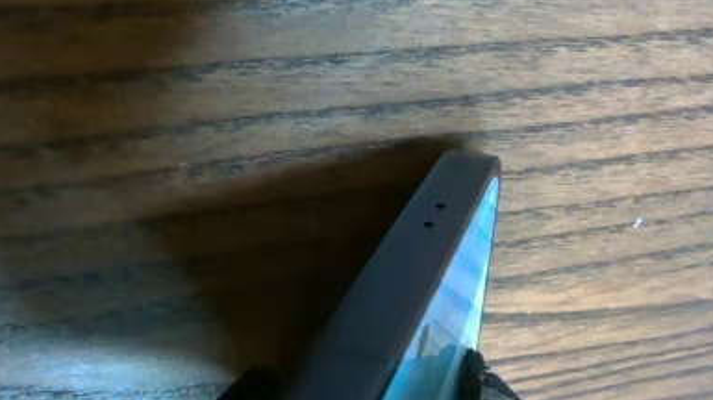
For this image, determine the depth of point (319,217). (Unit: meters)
I'd estimate 0.089 meters.

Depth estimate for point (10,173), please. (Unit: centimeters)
The depth is 7.2 centimeters.

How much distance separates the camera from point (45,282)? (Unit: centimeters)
Somewhere near 8.1 centimeters.

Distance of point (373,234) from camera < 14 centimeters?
yes

